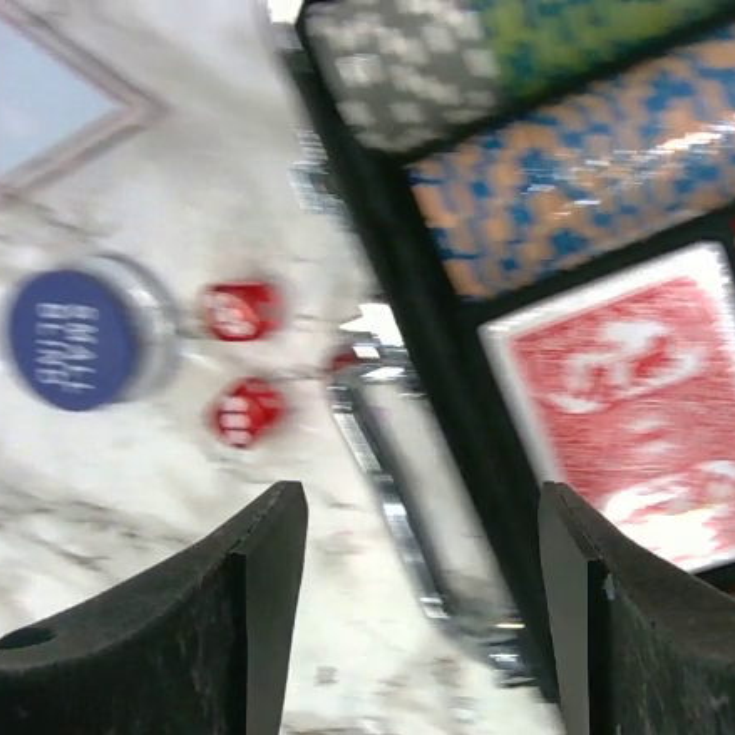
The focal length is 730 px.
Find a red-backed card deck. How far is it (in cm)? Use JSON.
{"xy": [627, 369], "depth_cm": 20.1}
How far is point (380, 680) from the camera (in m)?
0.270
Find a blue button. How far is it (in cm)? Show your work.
Pixel: (74, 344)
Opposite edges: (54, 269), (93, 408)
Span in pixels = √((93 − 54)² + (408 − 269)²) = 144 px
Physical span ≈ 4.7 cm
Distance = focal length × physical span / span in pixels = 730 × 4.7 / 144 = 23.8 cm
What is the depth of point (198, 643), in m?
0.083
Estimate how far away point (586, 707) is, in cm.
10.0
